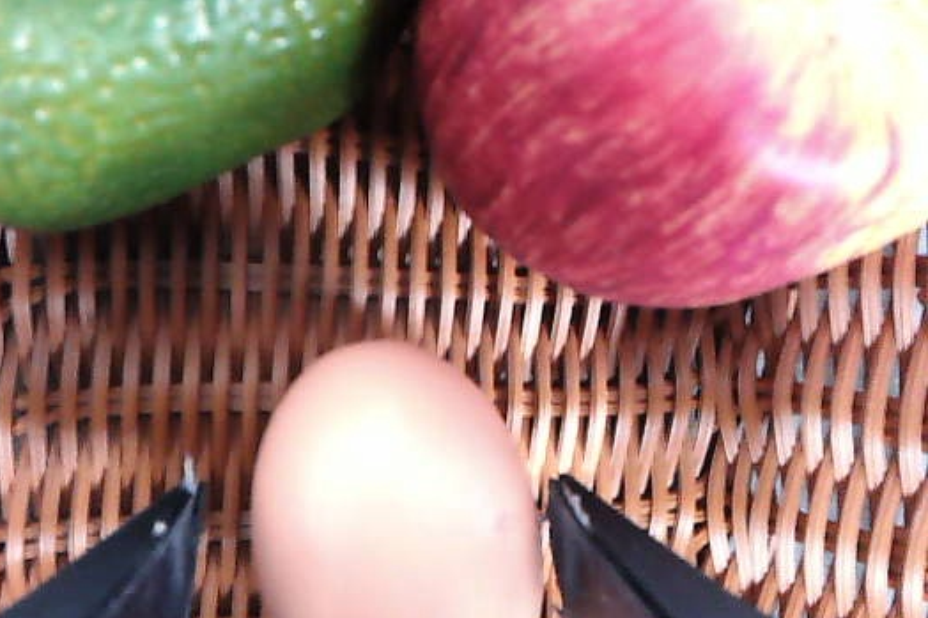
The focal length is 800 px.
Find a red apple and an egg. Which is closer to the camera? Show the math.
Red apple: pixel (673, 75), depth ~ 7.4 cm
Egg: pixel (399, 553), depth ~ 10.7 cm
Depths: 7.4 < 10.7
Closer: red apple
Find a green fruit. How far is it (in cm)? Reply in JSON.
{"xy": [55, 54], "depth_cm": 8.6}
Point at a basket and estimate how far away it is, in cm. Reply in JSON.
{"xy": [4, 388], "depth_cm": 13.7}
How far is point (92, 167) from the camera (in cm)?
9.7
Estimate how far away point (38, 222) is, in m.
0.105
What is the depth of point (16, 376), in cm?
13.8
